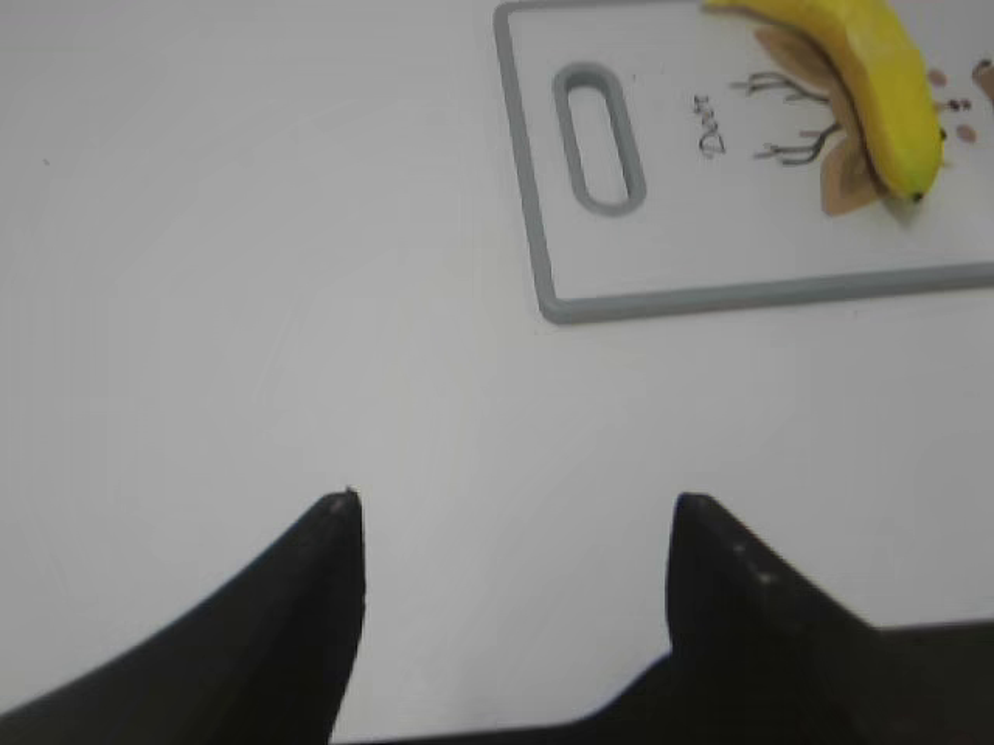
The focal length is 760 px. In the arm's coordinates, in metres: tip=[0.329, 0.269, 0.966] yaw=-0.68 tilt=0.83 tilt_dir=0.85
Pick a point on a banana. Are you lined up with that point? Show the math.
Banana: pixel (861, 34)
Where the gripper would land if lowered straight down: (480, 669)
Error right in the image ≈ 0.203 m
Error up in the image ≈ 0.329 m
Image right, in the arm's axes = (cos(yaw), sin(yaw)) = (cos(-0.68), sin(-0.68)) = (0.778, -0.629)
Image up, in the arm's axes = (-sin(yaw), cos(yaw)) = (0.629, 0.778)
Move = error right * image right + error up * image up = 0.203 * (0.778, -0.629) + 0.329 * (0.629, 0.778) = (0.365, 0.128) m
New position = tip + move = (0.329, 0.269) + (0.365, 0.128) = (0.694, 0.397) m
Distance to move = sqrt(0.365^2 + 0.128^2) = 0.387 m
Lined up (within 0.02 m)? 0.387 >= 0.02, so no
